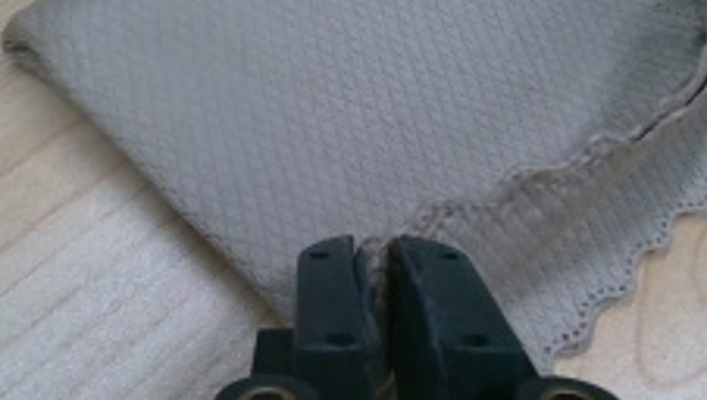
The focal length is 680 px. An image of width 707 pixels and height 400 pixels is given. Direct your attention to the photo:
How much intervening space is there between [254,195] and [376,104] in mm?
31

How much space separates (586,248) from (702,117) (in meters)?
0.05

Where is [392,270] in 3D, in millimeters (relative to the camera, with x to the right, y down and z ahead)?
(5, 10, 95)

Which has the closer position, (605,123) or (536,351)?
(536,351)

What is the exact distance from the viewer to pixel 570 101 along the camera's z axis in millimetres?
136

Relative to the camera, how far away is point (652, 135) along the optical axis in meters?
0.14

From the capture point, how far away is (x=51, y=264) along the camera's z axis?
11.7 centimetres

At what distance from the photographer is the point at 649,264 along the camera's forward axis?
131mm

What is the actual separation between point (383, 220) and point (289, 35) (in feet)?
0.14

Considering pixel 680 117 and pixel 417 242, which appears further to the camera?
pixel 680 117

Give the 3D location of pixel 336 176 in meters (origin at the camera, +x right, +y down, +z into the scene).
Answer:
(-0.003, -0.004, 0.117)

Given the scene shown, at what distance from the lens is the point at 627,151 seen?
13.0 cm

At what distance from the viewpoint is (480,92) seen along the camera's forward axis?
13.4cm

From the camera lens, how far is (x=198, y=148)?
0.12 m

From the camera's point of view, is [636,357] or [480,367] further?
[636,357]

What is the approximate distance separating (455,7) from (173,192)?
0.07 metres

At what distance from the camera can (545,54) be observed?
14.3cm
